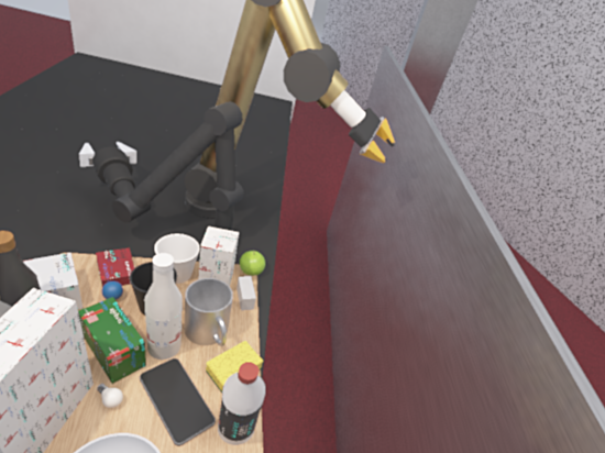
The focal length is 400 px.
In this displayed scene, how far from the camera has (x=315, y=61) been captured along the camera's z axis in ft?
2.597

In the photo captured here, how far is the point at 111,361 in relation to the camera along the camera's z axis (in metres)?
0.663

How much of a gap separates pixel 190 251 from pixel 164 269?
0.978 ft

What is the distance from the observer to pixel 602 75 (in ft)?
7.218

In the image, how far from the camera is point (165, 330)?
27.71 inches

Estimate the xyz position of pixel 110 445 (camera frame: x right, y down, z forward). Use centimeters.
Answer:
(-28.7, 32.9, 59.7)

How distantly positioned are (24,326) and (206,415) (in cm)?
31.6

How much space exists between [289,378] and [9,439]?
1.202 metres

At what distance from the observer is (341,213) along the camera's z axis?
2.108 metres

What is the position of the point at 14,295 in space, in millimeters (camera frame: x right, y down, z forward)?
(-455, 110, 647)

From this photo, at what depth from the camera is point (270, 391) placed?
5.086 feet

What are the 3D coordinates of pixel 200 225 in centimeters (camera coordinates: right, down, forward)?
(-27.4, 0.0, 108.8)

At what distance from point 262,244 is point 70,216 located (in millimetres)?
476

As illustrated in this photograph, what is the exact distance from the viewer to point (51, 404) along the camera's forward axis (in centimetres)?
58.1

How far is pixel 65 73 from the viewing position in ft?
5.460

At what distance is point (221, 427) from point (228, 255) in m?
0.333

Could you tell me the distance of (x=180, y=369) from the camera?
737 millimetres
